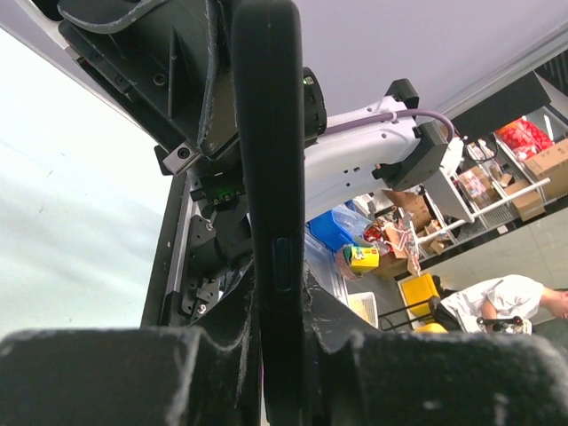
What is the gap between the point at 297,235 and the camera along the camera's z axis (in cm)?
8.2

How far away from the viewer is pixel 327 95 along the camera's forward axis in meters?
0.737

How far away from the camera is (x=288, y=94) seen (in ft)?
0.213

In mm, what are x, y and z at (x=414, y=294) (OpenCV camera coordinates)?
(1433, 887, 3899)

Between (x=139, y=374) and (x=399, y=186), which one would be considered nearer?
(x=139, y=374)

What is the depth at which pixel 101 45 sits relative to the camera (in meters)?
0.164

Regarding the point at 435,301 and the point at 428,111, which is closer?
the point at 428,111

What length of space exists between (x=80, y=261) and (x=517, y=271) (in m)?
4.443

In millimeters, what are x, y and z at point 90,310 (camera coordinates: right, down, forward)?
(-236, 113, 412)

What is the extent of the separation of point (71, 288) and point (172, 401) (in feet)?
1.492

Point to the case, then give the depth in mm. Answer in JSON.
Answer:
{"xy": [266, 160], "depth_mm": 72}

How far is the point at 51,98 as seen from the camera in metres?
0.519

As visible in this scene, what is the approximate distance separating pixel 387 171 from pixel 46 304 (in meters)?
0.428

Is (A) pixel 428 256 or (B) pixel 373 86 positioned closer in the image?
(B) pixel 373 86

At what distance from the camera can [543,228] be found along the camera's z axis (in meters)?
3.647

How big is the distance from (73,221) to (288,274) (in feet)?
1.508

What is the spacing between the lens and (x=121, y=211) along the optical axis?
52.0 cm

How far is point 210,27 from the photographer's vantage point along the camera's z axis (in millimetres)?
113
